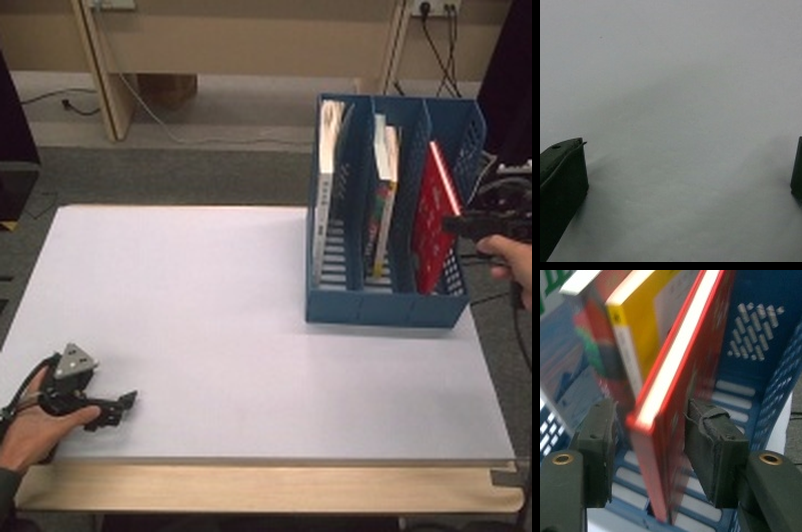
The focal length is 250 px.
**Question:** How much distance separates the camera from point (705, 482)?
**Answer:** ~0.086 m

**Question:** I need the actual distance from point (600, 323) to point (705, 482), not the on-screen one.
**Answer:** ~0.142 m

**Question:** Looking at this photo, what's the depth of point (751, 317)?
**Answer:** ~0.322 m

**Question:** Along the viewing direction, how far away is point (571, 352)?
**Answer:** ~0.271 m

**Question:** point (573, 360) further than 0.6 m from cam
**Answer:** no

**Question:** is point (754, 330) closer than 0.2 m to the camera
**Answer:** no

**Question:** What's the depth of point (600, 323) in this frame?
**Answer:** ~0.179 m

